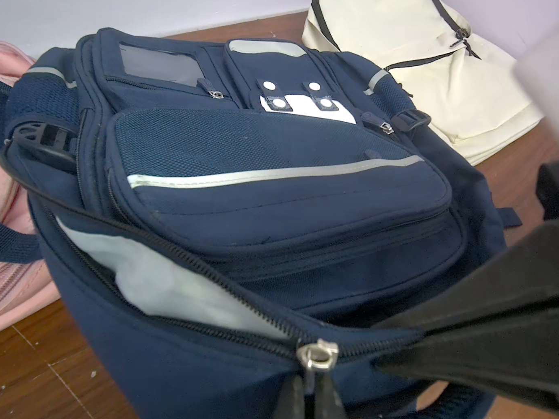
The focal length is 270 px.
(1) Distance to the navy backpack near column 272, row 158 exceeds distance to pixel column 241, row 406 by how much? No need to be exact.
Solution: That's about 0.08 m.
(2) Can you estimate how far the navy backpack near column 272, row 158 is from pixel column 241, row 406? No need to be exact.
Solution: That's roughly 0.12 m.
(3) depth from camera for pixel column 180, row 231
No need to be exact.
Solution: It's about 0.13 m away.
